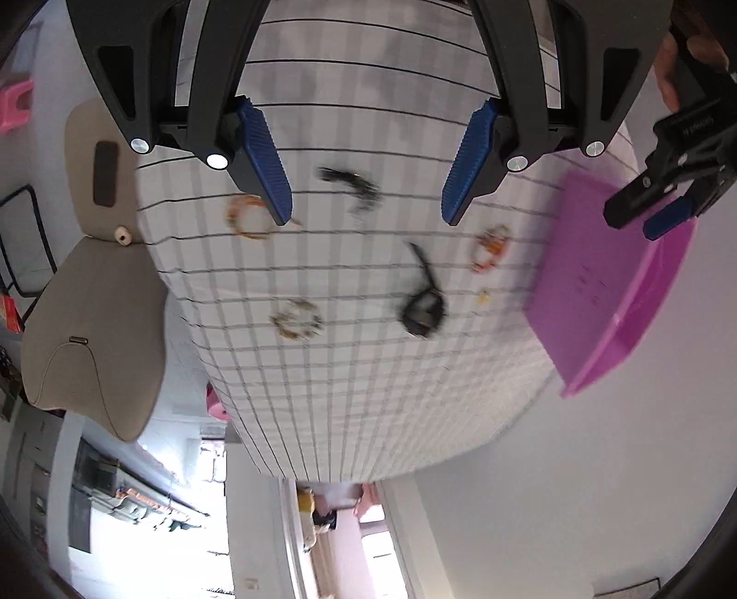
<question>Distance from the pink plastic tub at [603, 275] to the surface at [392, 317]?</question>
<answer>That's roughly 12.3 in.</answer>
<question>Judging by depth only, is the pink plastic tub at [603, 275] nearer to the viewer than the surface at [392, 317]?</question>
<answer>Yes</answer>
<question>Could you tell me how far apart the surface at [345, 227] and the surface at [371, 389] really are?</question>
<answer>About 13.3 in.</answer>
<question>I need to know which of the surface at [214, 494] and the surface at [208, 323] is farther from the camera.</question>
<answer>The surface at [214, 494], it's more distant.</answer>
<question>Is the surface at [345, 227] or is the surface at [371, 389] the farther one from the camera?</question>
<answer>It's the surface at [371, 389].</answer>
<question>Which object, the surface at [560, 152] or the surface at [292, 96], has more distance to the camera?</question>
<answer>The surface at [560, 152] is the more distant one.</answer>
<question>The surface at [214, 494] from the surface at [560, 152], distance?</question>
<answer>Best guess: 215.0 in.</answer>
